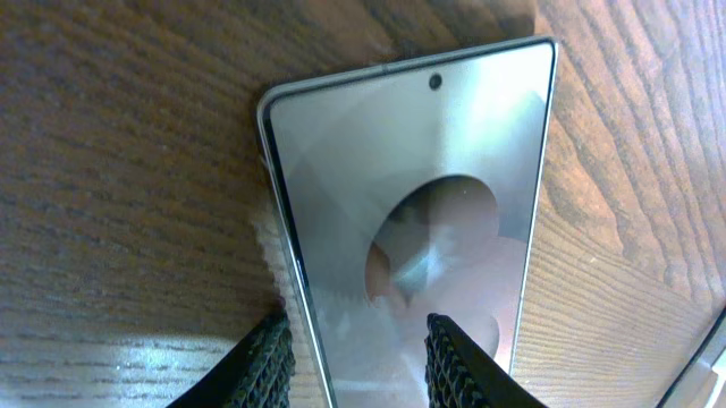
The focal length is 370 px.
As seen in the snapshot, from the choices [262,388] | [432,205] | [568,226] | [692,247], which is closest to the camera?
[262,388]

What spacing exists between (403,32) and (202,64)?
4.3 cm

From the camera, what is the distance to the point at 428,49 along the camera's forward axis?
3.44 inches

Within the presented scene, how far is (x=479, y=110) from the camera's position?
0.088 m

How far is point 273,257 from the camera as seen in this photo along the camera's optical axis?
0.088 m

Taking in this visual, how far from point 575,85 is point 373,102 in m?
0.084

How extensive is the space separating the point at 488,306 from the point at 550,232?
0.046 meters

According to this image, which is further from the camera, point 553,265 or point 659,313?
point 659,313

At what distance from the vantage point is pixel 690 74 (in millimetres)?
157

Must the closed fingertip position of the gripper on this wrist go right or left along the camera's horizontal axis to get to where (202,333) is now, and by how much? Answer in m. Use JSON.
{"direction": "left", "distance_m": 0.038}

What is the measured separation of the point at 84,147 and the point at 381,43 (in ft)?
0.198

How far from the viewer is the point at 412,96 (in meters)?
0.079

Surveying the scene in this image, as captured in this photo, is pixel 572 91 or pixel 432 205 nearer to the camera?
pixel 432 205

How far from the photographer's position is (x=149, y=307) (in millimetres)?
78

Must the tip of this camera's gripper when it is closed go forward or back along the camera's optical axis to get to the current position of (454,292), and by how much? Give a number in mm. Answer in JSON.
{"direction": "forward", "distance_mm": 21}

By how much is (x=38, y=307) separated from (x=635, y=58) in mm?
186

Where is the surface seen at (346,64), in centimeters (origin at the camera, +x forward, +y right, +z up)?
(7.9, -0.4, 3.0)

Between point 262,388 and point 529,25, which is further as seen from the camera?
point 529,25

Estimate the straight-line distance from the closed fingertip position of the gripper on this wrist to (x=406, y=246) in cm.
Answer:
2.6

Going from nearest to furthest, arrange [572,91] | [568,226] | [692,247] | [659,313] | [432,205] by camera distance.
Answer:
[432,205], [572,91], [568,226], [692,247], [659,313]

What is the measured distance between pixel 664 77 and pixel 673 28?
0.019 meters

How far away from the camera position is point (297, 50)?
7.3 cm

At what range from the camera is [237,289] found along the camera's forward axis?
0.285 feet

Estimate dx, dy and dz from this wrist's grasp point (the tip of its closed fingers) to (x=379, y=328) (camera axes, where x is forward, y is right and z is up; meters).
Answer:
(0.012, 0.005, -0.002)

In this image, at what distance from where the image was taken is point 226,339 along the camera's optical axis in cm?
9.1

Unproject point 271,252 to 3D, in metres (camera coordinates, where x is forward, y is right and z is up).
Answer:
(0.088, -0.023, -0.011)

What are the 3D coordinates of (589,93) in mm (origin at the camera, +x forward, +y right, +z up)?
(126, 77, 38)
